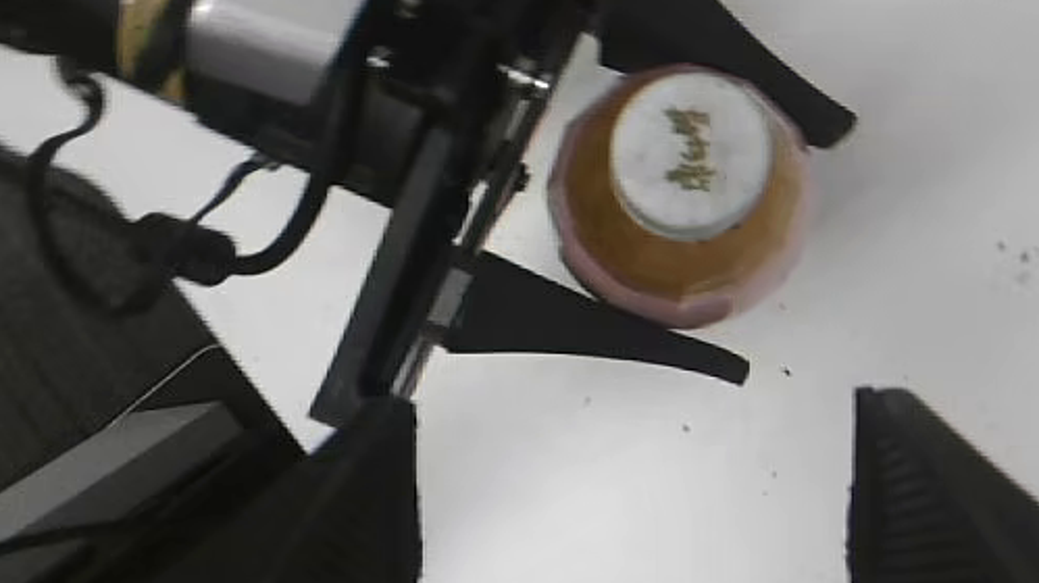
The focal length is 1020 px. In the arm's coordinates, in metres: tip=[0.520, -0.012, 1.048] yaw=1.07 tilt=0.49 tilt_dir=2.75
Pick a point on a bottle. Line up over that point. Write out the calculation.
Bottle: pixel (683, 194)
Going straight down, the gripper lands at: (668, 365)
Offset right in the image ≈ 0.006 m
Offset up in the image ≈ 0.040 m
Image right, in the arm's axes = (cos(yaw), sin(yaw)) = (cos(1.07), sin(1.07)) = (0.480, 0.877)
Image up, in the arm's axes = (-sin(yaw), cos(yaw)) = (-0.877, 0.480)
Move = offset right × image right + offset up × image up = 0.006 × (0.480, 0.877) + 0.040 × (-0.877, 0.480) = (-0.032, 0.024) m
Target = tip + move = (0.520, -0.012) + (-0.032, 0.024) = (0.488, 0.012) m
Distance to move = √((-0.032)² + 0.024²) = 0.040 m
Already lined up (within 0.02 m)? 0.040 ≥ 0.02, so no
